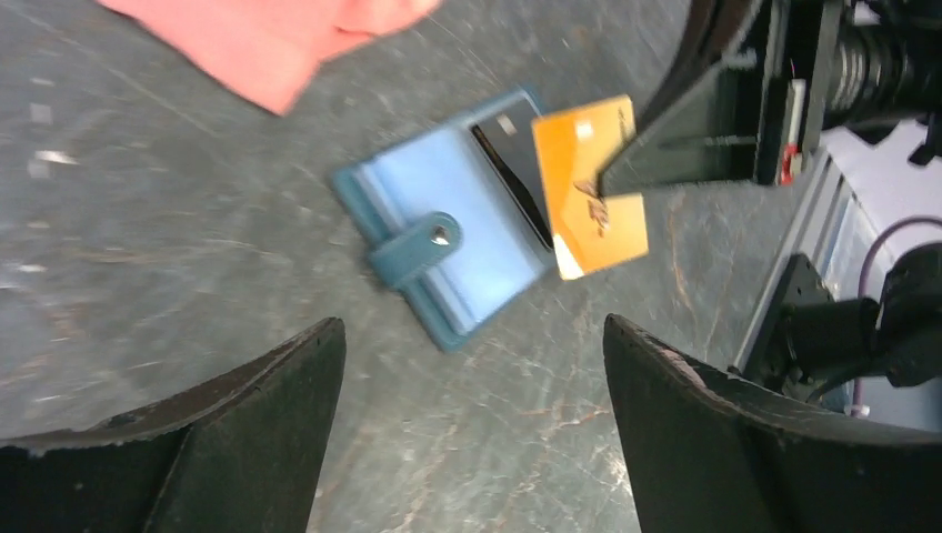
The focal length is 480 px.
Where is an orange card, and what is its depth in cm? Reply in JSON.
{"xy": [600, 228], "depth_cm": 25.4}
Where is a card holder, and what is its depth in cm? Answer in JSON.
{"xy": [440, 210], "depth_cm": 24.4}
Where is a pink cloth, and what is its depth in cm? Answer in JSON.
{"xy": [260, 43], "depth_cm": 21.8}
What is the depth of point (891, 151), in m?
0.543
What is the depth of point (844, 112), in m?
0.247
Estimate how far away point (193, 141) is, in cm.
20.1
